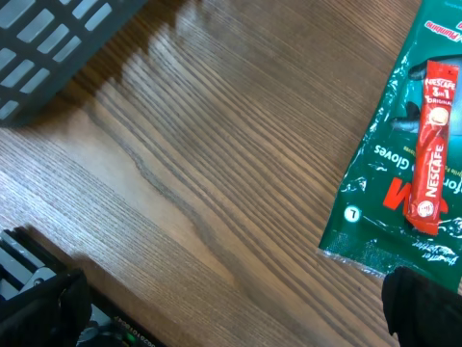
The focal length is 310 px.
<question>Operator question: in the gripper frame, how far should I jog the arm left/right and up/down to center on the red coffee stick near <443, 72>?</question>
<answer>186 mm to the right, 30 mm up</answer>
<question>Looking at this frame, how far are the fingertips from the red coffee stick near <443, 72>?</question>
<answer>296 mm</answer>
